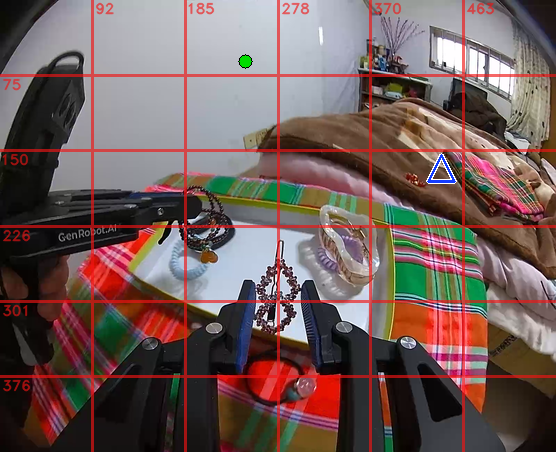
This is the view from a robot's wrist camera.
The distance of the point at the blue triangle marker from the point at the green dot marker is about 40.5 in.
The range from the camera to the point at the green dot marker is 33.3 in.
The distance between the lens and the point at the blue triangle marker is 17.4 in.
